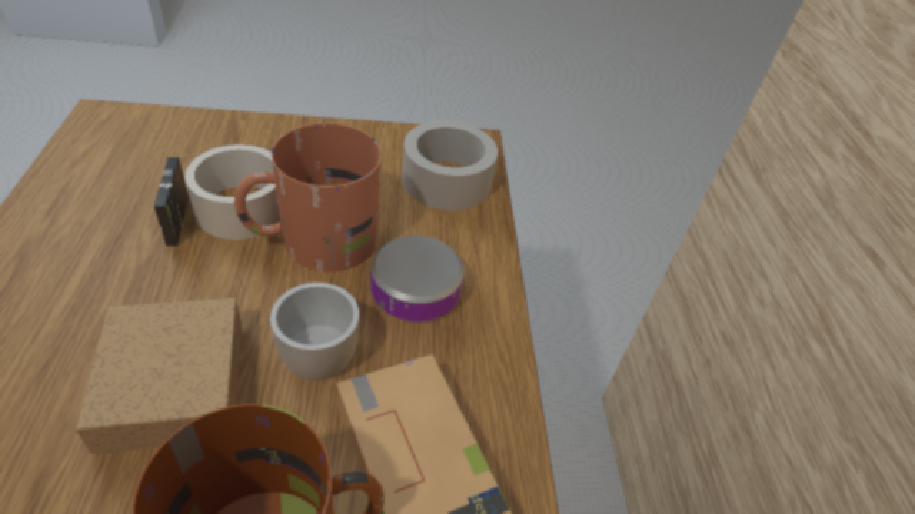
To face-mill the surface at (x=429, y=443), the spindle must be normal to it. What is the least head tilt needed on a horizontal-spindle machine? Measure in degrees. approximately 90 degrees
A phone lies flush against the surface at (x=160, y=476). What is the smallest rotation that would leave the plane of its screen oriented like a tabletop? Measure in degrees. approximately 90 degrees
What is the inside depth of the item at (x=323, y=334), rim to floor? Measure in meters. approximately 0.046 m
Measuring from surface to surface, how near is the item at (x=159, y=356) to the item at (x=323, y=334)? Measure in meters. approximately 0.030 m
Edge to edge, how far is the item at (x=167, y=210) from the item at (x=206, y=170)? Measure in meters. approximately 0.008 m
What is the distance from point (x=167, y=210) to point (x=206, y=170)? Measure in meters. approximately 0.076 m
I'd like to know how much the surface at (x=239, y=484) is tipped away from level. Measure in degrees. approximately 90 degrees
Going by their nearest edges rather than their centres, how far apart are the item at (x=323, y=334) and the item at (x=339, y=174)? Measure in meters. approximately 0.060 m
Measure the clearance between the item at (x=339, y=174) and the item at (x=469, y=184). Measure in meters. approximately 0.063 m
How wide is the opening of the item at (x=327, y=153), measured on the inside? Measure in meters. approximately 0.093 m
